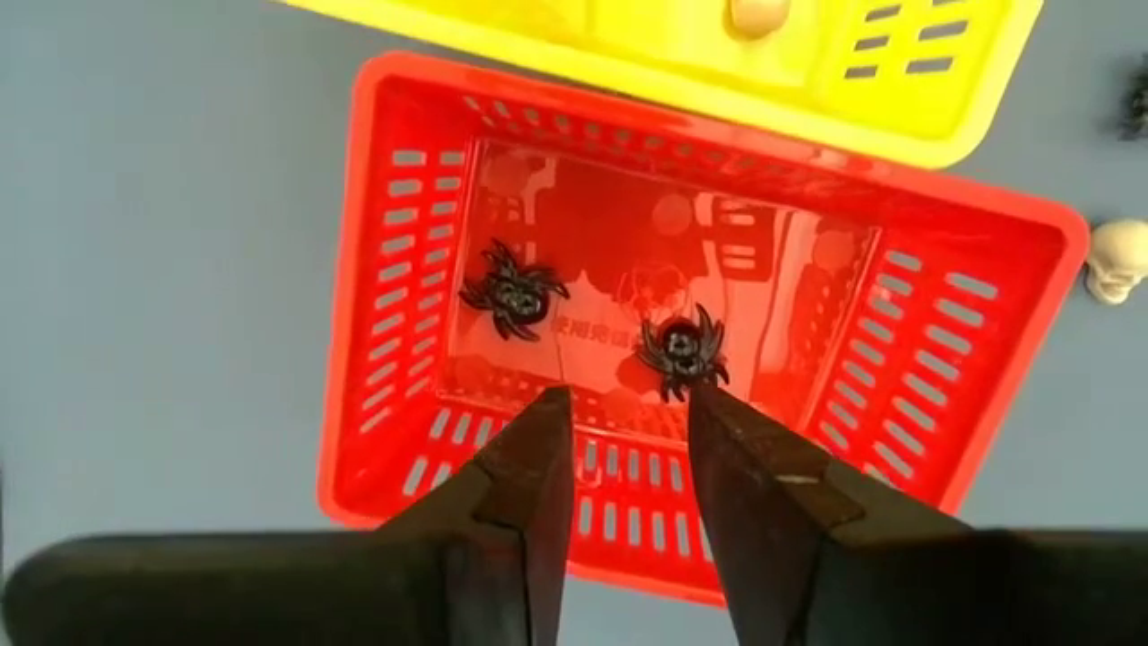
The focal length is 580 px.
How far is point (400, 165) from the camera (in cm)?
13.3
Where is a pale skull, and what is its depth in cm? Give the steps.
Location: (1118, 257)
Edge pixels: (1117, 221), (1117, 304)
Size in the image = 304 - 221 = 83 px
Actual size: about 2.5 cm
Depth = focal length * actual size / size in the image = 580 * 2.5 / 83 = 17.5 cm
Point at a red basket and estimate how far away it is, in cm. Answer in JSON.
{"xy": [879, 270], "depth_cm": 17.2}
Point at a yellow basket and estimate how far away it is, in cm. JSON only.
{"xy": [874, 79], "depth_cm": 14.3}
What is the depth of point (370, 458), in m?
0.16
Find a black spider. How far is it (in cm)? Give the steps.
Location: (678, 349)
Edge pixels: (650, 365), (720, 343)
Size in the image = sqrt((720 - 650)^2 + (365 - 343)^2) = 73 px
Actual size: about 2.3 cm
Depth = focal length * actual size / size in the image = 580 * 2.3 / 73 = 18.3 cm
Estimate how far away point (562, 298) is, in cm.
18.6
